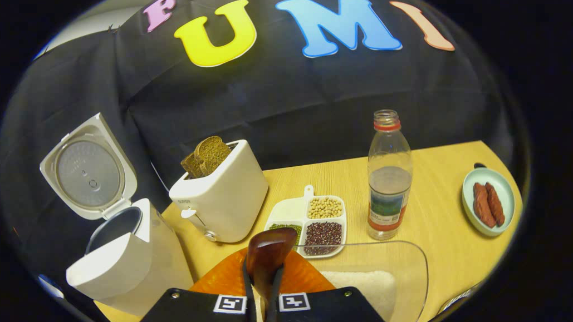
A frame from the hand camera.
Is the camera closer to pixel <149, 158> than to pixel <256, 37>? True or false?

false

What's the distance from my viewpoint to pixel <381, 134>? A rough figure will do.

184 mm

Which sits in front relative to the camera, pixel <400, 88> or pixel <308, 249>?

pixel <308, 249>

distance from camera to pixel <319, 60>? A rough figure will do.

456 mm

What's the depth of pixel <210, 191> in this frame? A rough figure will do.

272 mm

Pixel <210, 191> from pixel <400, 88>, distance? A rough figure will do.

598 mm

